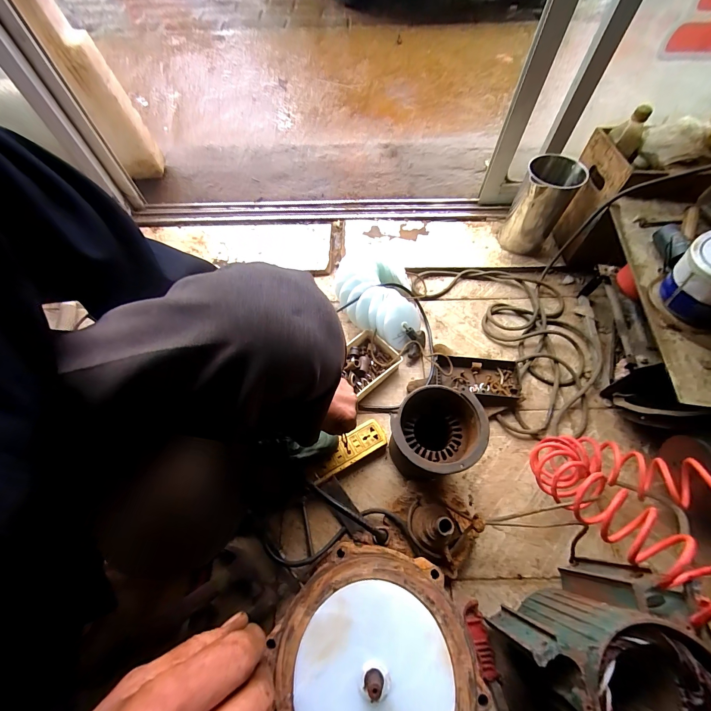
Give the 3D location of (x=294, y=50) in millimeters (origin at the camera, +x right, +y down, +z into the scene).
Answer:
(-269, -1347, 1415)

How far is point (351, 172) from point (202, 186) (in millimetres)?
495

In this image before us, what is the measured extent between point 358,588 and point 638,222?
84.6 centimetres

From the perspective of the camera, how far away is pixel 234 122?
1141mm

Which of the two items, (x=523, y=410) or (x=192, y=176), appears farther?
(x=192, y=176)

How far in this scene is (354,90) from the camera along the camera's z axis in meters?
1.23

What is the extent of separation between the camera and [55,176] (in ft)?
0.83

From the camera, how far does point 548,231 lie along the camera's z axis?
34.21 inches

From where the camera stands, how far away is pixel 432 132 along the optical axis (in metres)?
1.07

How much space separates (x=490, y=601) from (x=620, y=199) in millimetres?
837

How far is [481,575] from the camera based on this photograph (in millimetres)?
565

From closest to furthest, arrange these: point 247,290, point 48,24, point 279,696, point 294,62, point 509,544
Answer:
1. point 247,290
2. point 279,696
3. point 509,544
4. point 48,24
5. point 294,62

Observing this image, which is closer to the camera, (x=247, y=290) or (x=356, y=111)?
(x=247, y=290)

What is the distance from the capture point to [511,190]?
954mm

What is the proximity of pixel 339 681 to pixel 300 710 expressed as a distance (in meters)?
0.03

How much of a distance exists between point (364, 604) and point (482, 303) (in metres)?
0.75

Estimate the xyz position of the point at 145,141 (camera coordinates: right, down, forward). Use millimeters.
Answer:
(-614, -623, 936)

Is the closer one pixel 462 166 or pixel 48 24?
pixel 48 24

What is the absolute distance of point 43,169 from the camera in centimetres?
24.7

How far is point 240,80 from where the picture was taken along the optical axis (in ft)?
4.27

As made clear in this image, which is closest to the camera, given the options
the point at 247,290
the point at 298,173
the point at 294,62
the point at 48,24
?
the point at 247,290

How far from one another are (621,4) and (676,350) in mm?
611

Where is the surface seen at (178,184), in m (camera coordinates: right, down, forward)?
(-0.576, -0.558, 1.045)
